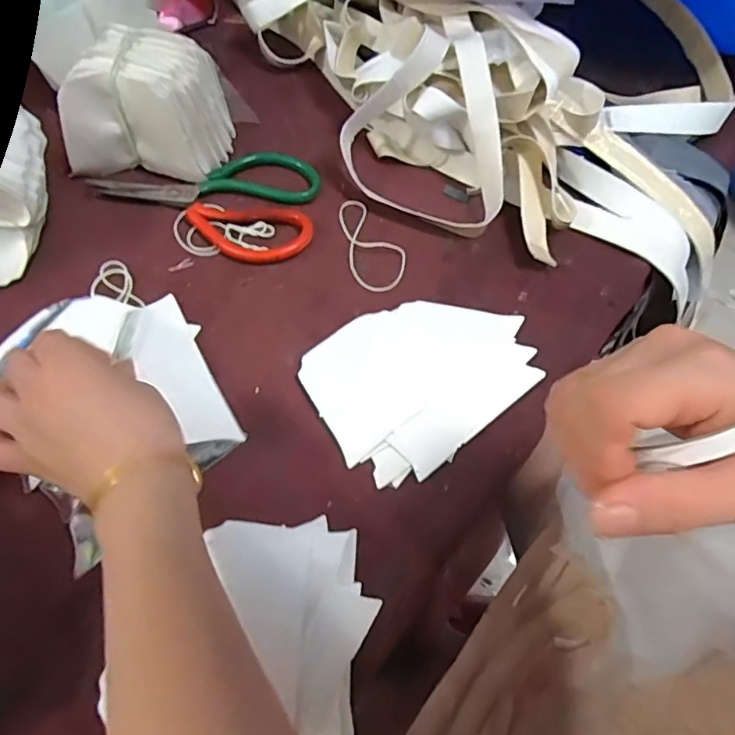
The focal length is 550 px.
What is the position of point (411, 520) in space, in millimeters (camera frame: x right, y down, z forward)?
(28, 97, 351)

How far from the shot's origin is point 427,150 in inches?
19.72

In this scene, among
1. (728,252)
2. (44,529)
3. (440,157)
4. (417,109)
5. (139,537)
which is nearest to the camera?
(139,537)

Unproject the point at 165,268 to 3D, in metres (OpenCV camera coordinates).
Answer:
(-0.159, -0.078, 0.433)

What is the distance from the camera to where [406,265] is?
0.448m

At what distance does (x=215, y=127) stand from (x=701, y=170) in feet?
1.433

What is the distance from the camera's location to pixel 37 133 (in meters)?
0.411

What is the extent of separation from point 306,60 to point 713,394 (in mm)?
526

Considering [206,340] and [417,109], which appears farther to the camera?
[417,109]

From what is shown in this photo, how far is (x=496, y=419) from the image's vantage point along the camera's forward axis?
38.6 cm

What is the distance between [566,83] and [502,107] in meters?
0.067

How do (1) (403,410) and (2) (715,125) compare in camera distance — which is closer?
(1) (403,410)

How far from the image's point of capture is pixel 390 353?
40.7 cm

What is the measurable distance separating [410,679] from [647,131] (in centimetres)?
64.4

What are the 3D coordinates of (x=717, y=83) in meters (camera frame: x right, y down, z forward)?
(0.350, -0.284, 0.550)

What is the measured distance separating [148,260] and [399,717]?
564 millimetres

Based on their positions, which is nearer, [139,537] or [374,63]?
[139,537]

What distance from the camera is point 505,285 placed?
0.447 metres

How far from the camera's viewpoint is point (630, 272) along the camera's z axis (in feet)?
1.528

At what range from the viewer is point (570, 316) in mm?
438

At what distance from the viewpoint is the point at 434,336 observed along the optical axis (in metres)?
0.415

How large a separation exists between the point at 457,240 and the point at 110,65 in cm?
30.0

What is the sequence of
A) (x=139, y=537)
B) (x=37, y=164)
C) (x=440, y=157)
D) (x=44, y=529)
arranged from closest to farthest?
(x=139, y=537), (x=44, y=529), (x=37, y=164), (x=440, y=157)
